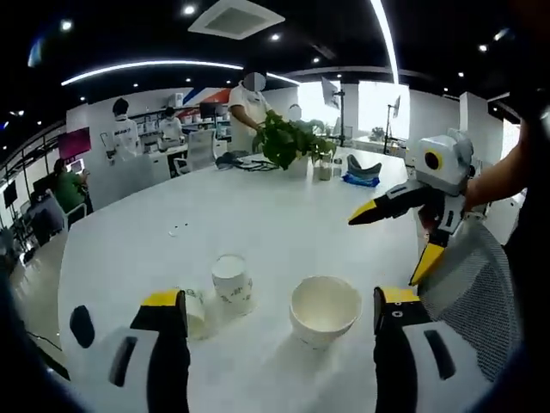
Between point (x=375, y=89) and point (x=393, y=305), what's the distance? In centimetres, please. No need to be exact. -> approx 621 centimetres
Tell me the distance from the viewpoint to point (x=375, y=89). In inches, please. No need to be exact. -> I'd estimate 164 inches.
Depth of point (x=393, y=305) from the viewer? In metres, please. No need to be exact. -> I'd say 0.07 metres.
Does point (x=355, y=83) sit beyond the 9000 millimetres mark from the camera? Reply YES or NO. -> NO
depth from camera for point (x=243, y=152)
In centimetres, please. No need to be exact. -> Approximately 152 centimetres.
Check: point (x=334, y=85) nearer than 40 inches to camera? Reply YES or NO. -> NO
